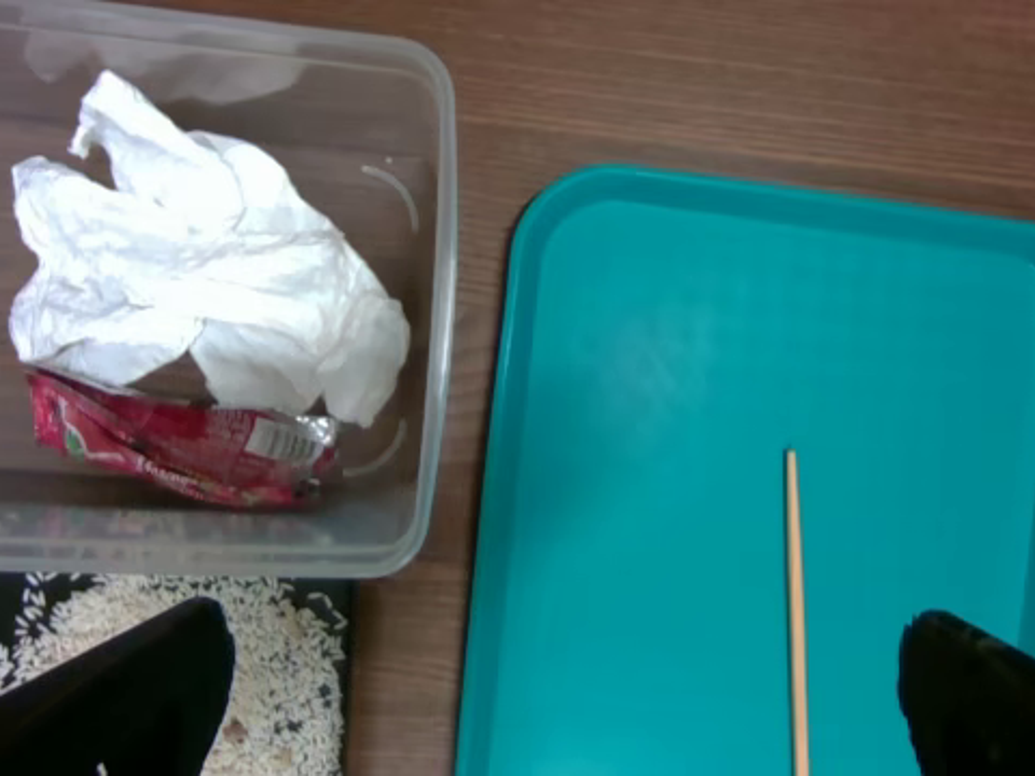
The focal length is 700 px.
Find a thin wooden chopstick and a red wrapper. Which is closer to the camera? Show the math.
Thin wooden chopstick: at (794, 499), depth: about 35.3 cm
Red wrapper: at (229, 455), depth: about 30.8 cm
Depths: 30.8 < 35.3
Closer to the camera: red wrapper
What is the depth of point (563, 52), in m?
0.338
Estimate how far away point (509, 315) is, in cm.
32.8
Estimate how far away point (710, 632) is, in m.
0.351
